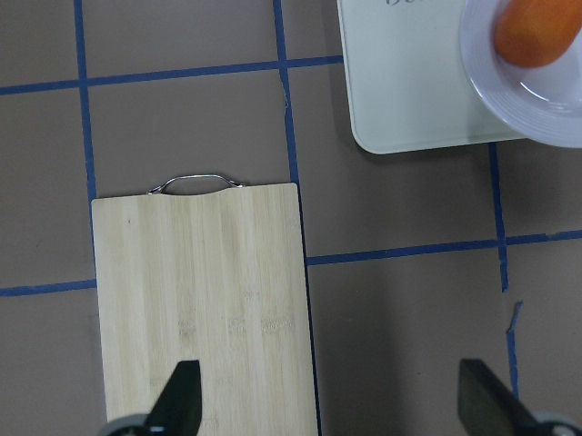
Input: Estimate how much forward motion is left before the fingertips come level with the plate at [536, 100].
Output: Approx. 315 millimetres.
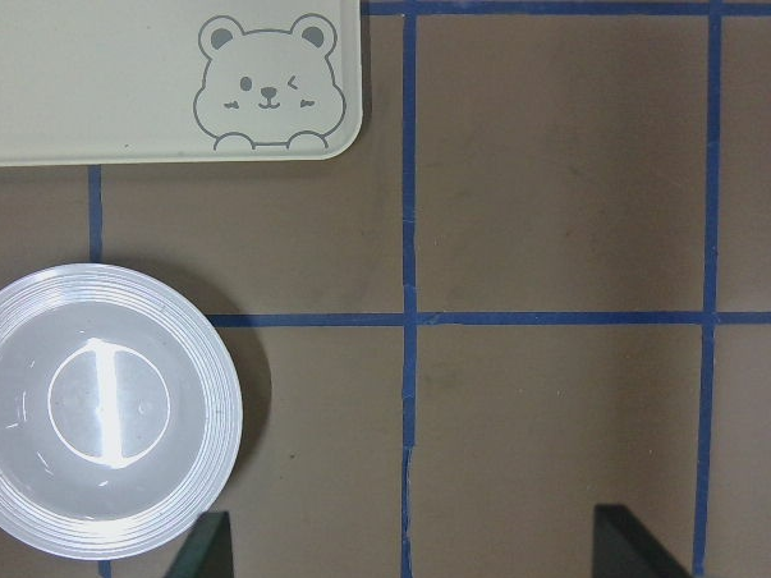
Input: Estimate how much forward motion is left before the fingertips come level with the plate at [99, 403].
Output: Approx. 305 millimetres.
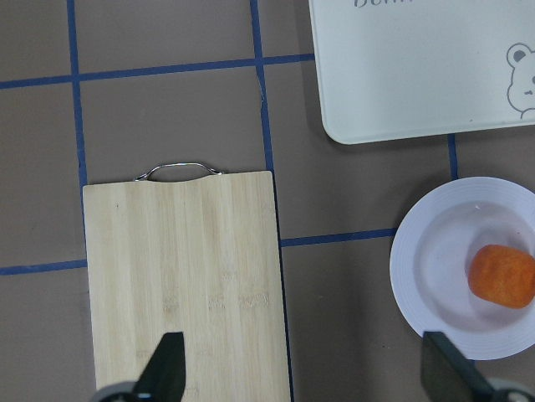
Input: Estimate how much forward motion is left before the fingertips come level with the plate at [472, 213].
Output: Approx. 333 millimetres.
